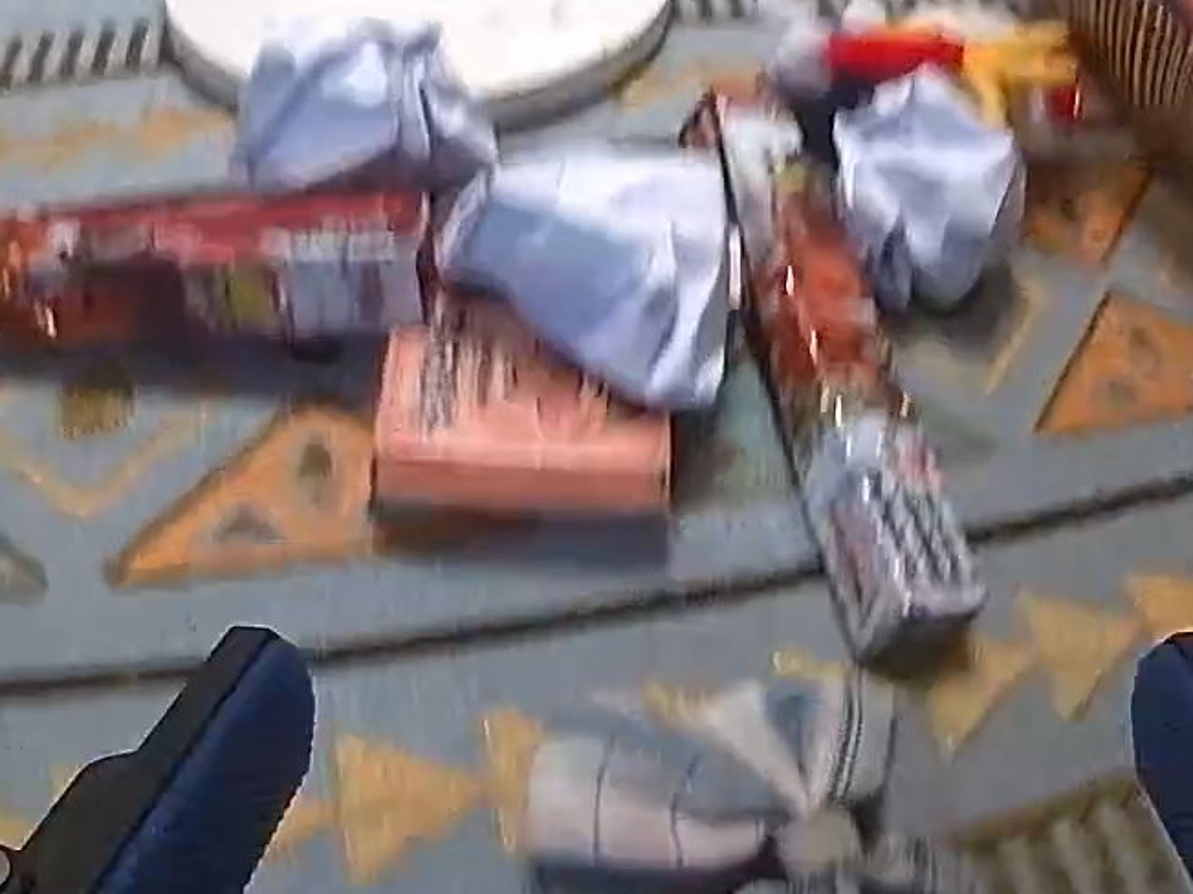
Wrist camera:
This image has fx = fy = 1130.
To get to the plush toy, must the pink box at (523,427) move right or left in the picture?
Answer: right
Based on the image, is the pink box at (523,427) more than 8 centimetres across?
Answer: No
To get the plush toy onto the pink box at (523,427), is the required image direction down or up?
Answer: down
